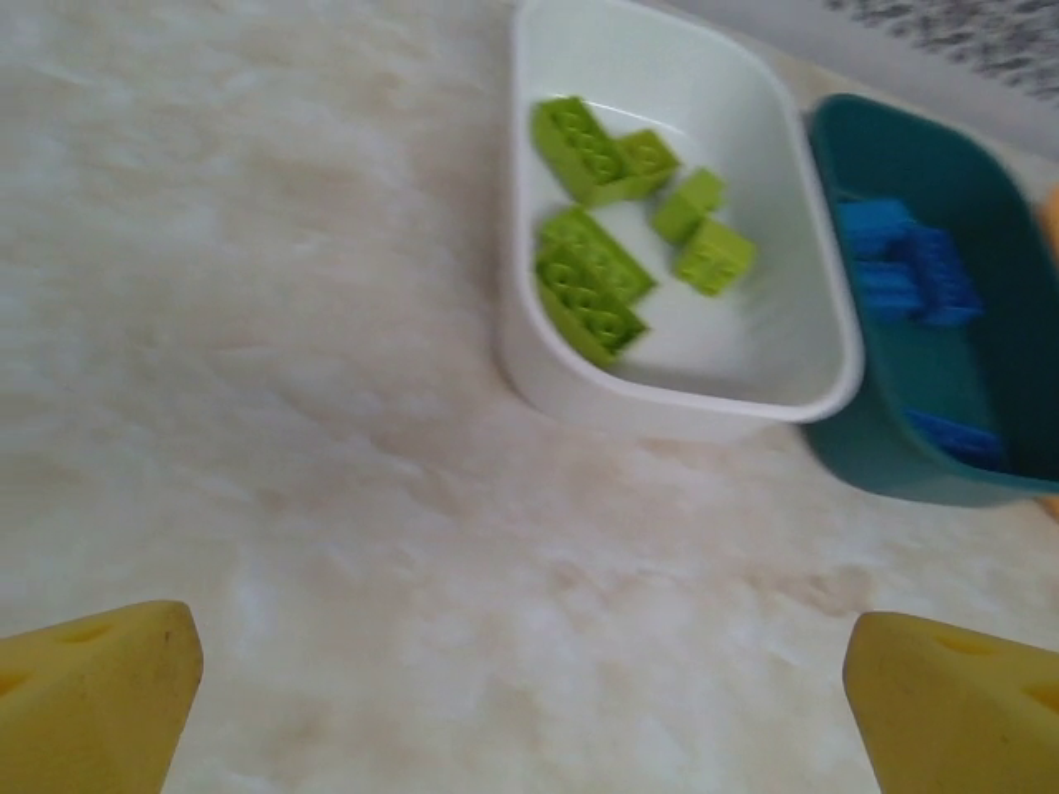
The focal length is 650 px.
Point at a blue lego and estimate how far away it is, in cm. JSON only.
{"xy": [872, 224], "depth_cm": 39.6}
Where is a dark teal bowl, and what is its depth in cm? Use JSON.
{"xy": [987, 373], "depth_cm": 40.0}
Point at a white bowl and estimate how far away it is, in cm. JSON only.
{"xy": [745, 359], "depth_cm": 35.0}
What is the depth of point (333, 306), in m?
0.29
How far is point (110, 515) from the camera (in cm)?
23.2
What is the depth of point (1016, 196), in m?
0.40
